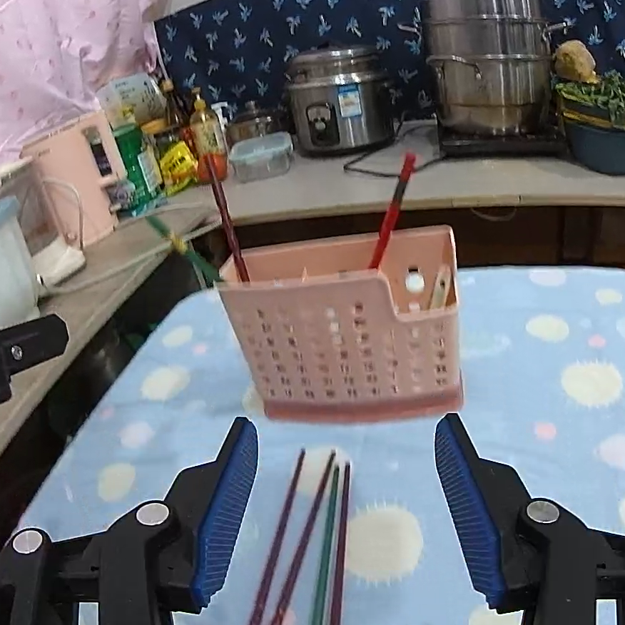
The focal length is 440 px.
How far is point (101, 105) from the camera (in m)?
1.000
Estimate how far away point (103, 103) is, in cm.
100.1
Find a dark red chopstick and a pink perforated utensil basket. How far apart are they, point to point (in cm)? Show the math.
Dark red chopstick: pixel (341, 543), depth ≈ 28.8 cm
Pink perforated utensil basket: pixel (341, 339), depth ≈ 34.1 cm
Offset in the image plane ≈ 14.4 cm
Depth offset = 34.1 - 28.8 = 5.3 cm
Straight-line distance = √(offset in the image plane² + depth offset²) = √(14.4² + 5.3²) = 15.3 cm
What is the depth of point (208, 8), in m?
1.033
